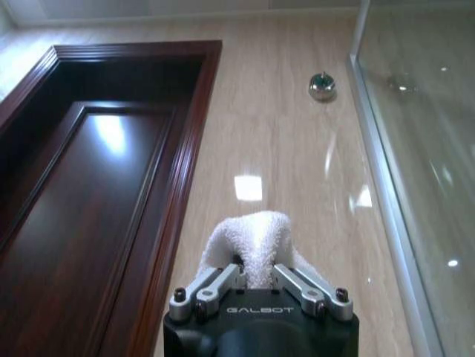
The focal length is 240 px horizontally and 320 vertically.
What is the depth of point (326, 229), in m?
0.589
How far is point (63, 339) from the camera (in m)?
0.599
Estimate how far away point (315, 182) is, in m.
0.658
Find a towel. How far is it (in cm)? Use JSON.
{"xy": [253, 238], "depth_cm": 20.3}
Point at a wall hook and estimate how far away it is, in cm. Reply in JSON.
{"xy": [322, 85], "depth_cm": 83.3}
